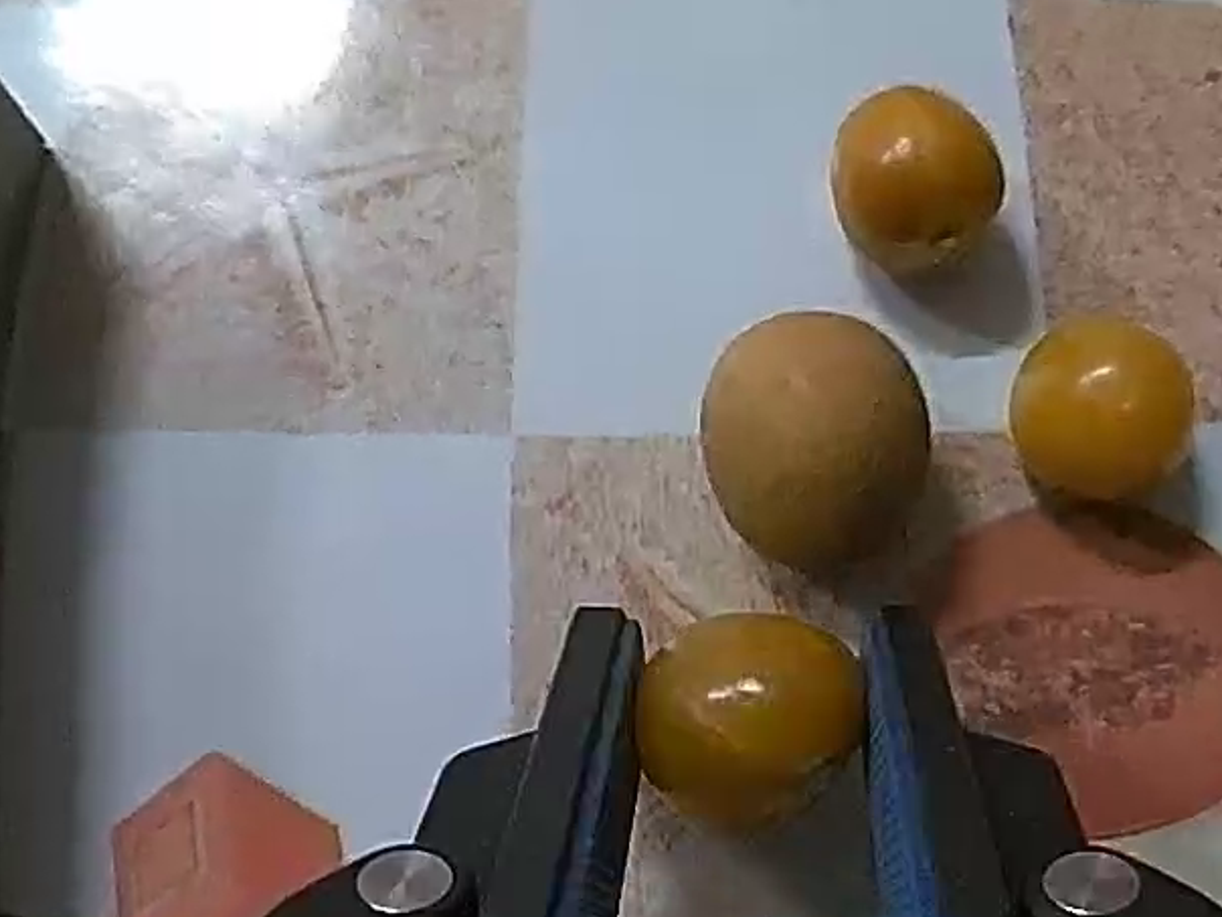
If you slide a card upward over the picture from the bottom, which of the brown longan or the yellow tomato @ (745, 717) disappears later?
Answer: the brown longan
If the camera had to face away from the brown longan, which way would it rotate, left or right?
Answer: left
